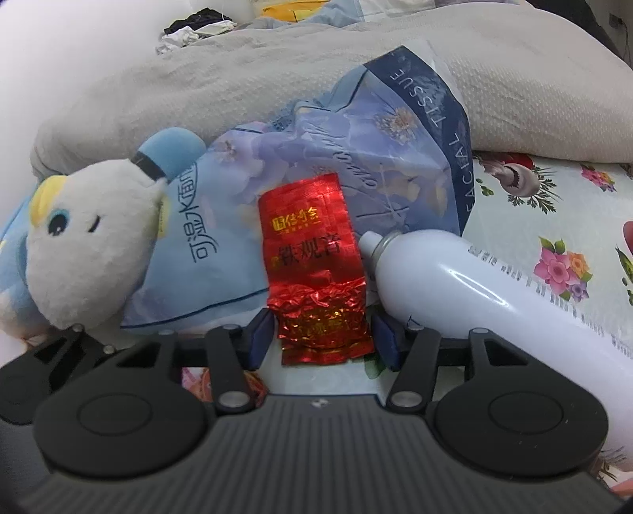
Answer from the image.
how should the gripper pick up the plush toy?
gently squeeze its soft body and lift
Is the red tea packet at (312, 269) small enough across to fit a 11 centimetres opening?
yes
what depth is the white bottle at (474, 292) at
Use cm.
11.8
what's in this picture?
a black gripper is around a shiny red packet, with a blue floral tissue pack, a white bottle and a blue and white plush toy nearby on a flowery cloth.
